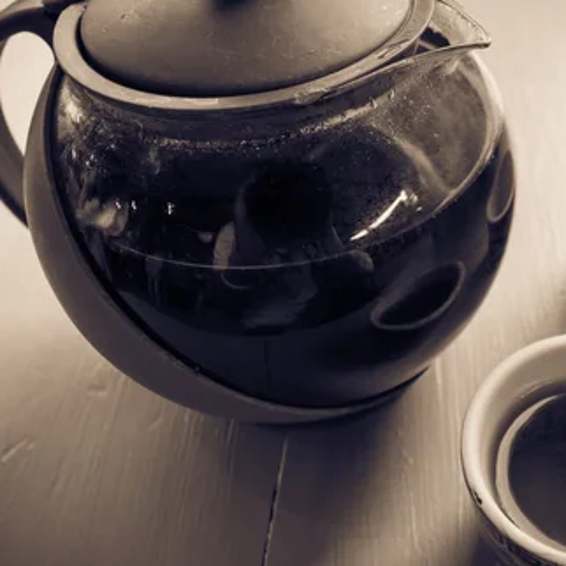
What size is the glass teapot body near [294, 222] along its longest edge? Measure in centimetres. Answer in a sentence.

A ruler laid along the glass teapot body near [294, 222] would read about 12.1 centimetres.

